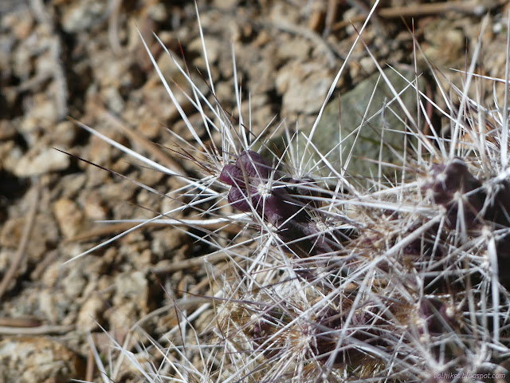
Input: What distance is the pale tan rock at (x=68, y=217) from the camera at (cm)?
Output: 19.2
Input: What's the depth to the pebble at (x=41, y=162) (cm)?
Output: 20.1
